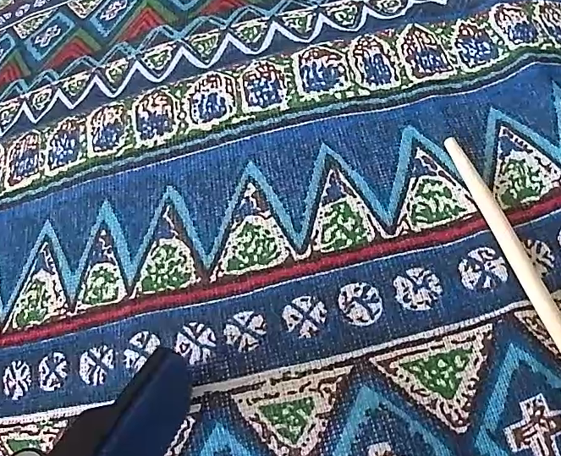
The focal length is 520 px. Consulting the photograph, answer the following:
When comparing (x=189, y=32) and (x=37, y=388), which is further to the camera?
(x=189, y=32)

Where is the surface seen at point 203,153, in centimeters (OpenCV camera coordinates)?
(-2.5, -2.3, 16.2)

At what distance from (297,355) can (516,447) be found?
55mm

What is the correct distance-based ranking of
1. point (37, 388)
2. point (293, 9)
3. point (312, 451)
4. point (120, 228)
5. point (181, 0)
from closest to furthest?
1. point (312, 451)
2. point (37, 388)
3. point (120, 228)
4. point (293, 9)
5. point (181, 0)

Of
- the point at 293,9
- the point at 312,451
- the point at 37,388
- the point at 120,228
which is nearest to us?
the point at 312,451

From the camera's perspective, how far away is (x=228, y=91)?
0.172 meters

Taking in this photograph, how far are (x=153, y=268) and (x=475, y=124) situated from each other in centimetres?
10.3

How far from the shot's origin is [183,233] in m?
0.148

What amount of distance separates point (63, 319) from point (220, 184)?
62 mm

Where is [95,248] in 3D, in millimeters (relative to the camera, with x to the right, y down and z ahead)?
(-57, 6, 152)

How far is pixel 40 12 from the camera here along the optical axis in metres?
0.246

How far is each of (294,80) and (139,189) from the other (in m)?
0.062

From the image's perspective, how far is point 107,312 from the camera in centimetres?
13.9

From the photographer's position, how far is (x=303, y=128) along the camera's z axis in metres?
0.159

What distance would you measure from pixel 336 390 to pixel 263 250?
0.139 feet

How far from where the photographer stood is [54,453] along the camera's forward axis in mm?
80

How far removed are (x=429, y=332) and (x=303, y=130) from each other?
74 millimetres

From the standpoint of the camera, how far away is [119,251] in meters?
0.149

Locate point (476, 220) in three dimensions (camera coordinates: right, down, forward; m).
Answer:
(0.051, -0.002, 0.130)

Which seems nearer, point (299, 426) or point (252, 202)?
point (299, 426)

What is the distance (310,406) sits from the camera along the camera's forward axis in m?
0.115

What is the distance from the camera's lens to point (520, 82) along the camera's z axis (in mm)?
152

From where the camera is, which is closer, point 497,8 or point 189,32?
point 497,8
